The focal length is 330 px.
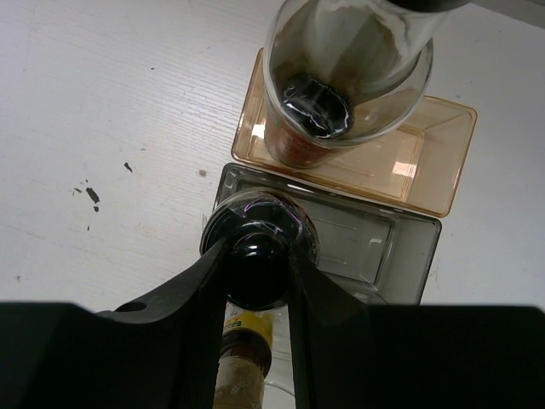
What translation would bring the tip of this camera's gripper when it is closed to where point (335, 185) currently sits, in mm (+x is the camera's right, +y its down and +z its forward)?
(56, -36, 114)

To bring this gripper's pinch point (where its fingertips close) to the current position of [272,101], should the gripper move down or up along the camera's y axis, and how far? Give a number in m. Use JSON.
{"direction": "up", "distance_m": 0.059}

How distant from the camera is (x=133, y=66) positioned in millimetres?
287

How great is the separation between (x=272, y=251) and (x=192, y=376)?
0.205ft

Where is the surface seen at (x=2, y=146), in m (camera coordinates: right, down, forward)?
(-0.235, -0.055, 0.286)

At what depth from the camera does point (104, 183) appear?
0.955ft

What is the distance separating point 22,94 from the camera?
0.934 ft

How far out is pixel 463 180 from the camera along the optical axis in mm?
302

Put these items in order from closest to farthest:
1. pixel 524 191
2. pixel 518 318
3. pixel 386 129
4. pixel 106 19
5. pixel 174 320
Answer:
pixel 518 318, pixel 174 320, pixel 386 129, pixel 106 19, pixel 524 191

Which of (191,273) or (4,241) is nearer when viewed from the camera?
(191,273)

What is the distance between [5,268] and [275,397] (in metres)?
0.27

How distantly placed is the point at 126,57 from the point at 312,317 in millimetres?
299

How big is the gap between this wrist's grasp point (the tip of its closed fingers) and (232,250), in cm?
1.7

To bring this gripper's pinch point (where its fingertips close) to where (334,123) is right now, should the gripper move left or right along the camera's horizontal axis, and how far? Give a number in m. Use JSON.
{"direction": "right", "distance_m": 0.029}

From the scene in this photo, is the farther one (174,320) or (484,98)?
(484,98)

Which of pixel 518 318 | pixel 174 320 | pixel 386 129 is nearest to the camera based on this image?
pixel 518 318

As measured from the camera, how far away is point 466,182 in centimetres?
30.2

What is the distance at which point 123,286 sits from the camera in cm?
29.7

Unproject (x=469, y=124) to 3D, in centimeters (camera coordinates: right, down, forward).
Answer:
(14.2, -6.1, 23.9)

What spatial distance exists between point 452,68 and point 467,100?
3.2 centimetres

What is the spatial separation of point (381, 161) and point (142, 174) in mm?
212

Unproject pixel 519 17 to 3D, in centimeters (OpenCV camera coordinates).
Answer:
(22.1, -17.2, 29.7)

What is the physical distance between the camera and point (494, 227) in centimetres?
30.5

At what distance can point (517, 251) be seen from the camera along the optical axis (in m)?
0.31

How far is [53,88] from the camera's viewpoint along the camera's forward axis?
0.28 m

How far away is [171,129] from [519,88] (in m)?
0.32
